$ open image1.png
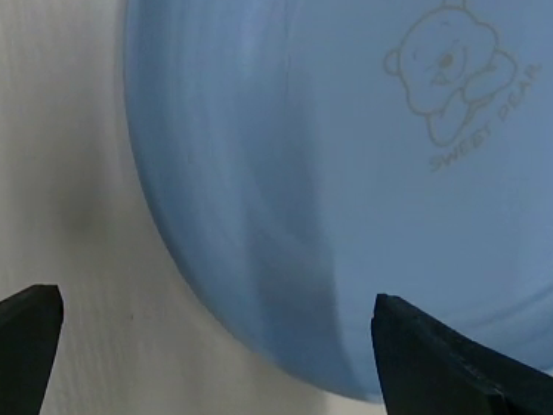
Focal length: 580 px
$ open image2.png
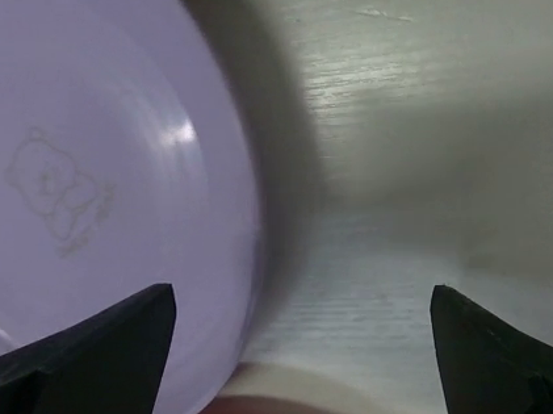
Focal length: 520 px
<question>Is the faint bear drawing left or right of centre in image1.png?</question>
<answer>Right.</answer>
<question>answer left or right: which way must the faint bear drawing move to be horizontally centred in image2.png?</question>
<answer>Right.</answer>
